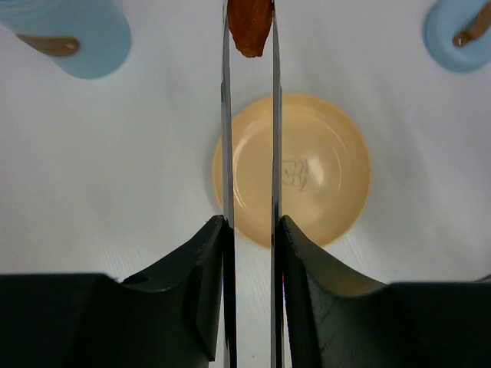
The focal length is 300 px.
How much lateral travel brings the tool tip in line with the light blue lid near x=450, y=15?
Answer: right by 26.2 cm
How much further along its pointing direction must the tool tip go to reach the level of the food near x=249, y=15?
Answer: 9.5 cm
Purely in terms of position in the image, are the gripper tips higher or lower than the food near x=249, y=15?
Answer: lower
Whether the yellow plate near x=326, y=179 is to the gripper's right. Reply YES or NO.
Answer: YES
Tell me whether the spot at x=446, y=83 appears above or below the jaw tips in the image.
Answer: above
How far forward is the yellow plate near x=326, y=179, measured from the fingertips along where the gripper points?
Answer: 17.8 cm
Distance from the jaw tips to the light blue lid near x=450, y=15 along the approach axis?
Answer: 34.5 cm
